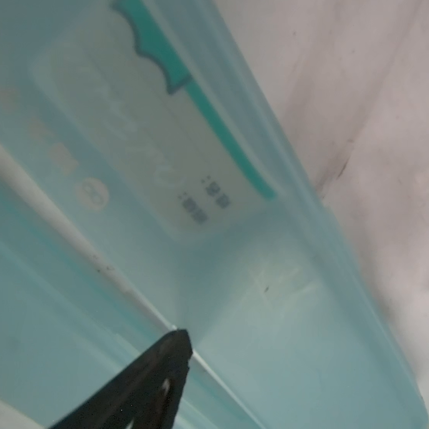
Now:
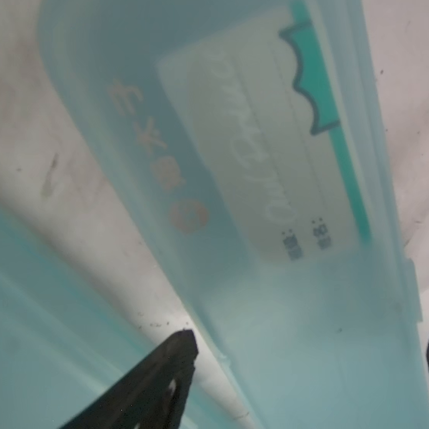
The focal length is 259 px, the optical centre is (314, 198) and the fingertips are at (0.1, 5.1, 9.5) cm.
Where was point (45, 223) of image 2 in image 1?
out of view
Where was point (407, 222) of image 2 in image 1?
[339, 142]
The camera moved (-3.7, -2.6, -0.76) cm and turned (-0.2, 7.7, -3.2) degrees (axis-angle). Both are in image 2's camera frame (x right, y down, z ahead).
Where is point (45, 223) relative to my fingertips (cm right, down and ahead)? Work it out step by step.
Match in image 1: out of view, so can't triangulate
Estimated depth: about 8.5 cm
Right of the camera = (x - centre x) * depth / focal length = (45 - 314) * 8.5 / 259 = -8.8 cm
Down from the camera = (y - centre y) * depth / focal length = (223 - 198) * 8.5 / 259 = 0.8 cm
Offset = (right, down, depth) - fingertips = (-8.8, 0.8, 8.5) - (0.1, 5.1, 9.5) = (-8.9, -4.3, -1.0) cm
Between the fingers? no
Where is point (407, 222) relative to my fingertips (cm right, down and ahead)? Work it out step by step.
Match in image 1: (339, 142)
Lens distortion: small
Corrected for the turn = (339, 142) rotated by (0.2, -7.7, 3.2) degrees = (307, 142)
Parallax in x = 307 - 407 = -100 px
Pixels from centre = 307 - 314 = -7 px
Depth = (focal length * move right - pixels from centre * move ahead) / parallax = (259 * (-3.7) - (-7) * (-0.76)) / (-100) = (-958.3 - 5.32) / (-100) = -963.62 / (-100) = 9.6 cm
Right of the camera = (x - centre x) * depth / focal length = (407 - 314) * 9.6 / 259 = 3.4 cm
Down from the camera = (y - centre y) * depth / focal length = (222 - 198) * 9.6 / 259 = 0.9 cm
Offset = (right, down, depth) - fingertips = (3.4, 0.9, 9.6) - (0.1, 5.1, 9.5) = (3.3, -4.2, 0.1) cm
Between the fingers? no
